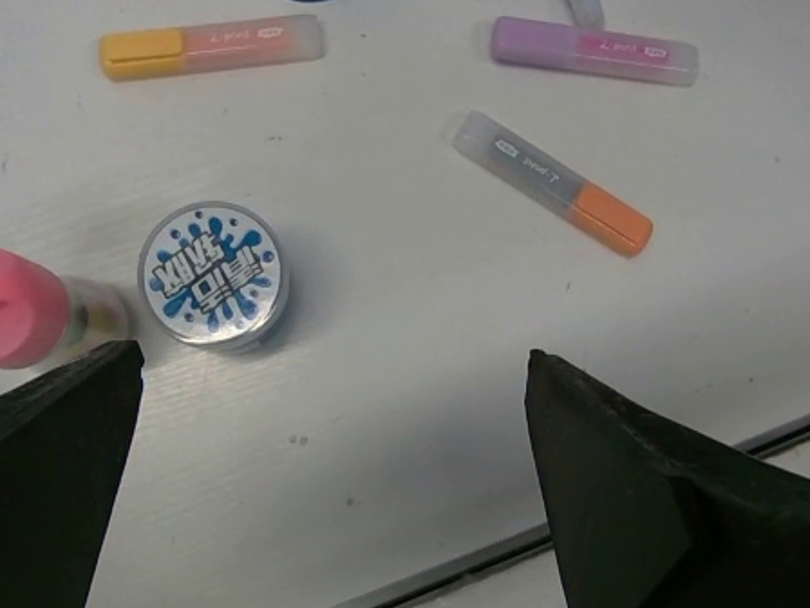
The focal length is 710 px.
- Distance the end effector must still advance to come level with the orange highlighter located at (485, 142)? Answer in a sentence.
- Along the tool axis, the orange highlighter located at (485, 142) sits beyond the tool tip by 21.7 centimeters.
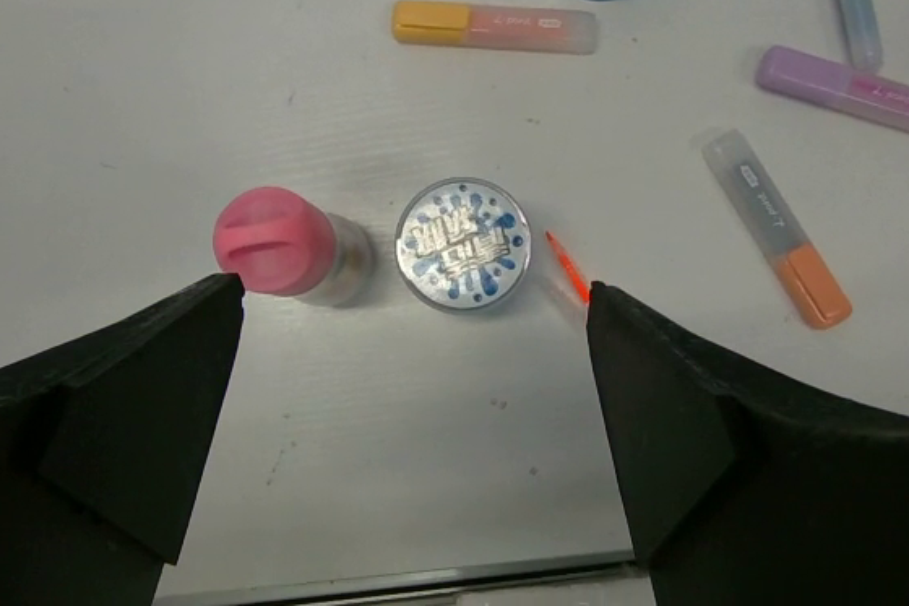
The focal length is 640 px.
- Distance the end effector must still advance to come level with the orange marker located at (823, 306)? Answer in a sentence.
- Along the tool axis, the orange marker located at (823, 306) sits beyond the tool tip by 9.7 centimeters.
